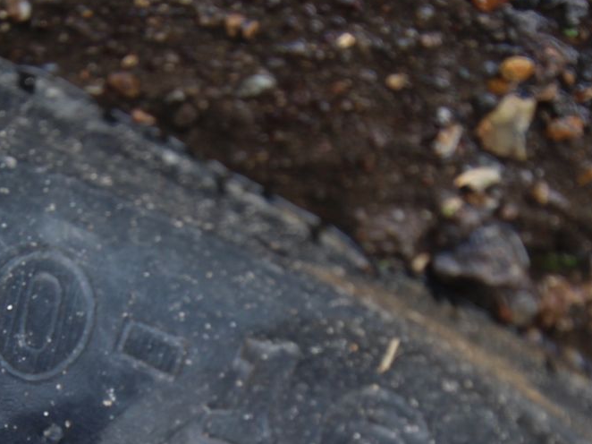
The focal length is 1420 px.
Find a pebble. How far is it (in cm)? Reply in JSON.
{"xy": [486, 259], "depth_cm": 29.2}
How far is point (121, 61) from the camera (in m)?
0.29
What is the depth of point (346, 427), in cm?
22.9
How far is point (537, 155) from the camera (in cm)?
29.5
